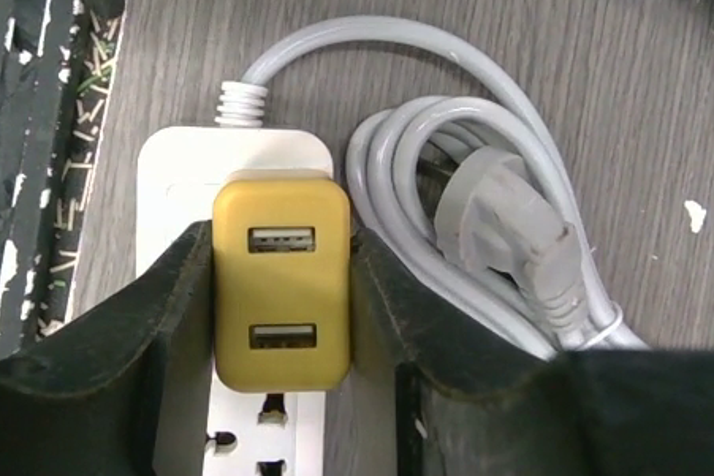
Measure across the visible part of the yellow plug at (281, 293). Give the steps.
Actual size ~ 4.0 cm
Edge pixels: (280, 173), (282, 389)
Size in the image = sqrt((282 - 280)**2 + (389 - 173)**2) = 216 px
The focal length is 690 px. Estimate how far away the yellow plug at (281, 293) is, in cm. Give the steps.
Depth = focal length * actual size / size in the image = 690 * 4.0 / 216 = 12.8 cm
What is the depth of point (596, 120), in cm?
21.7
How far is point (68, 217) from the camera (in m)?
0.204
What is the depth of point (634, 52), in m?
0.218
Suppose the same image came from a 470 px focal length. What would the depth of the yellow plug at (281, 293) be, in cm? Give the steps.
Depth = focal length * actual size / size in the image = 470 * 4.0 / 216 = 8.7 cm
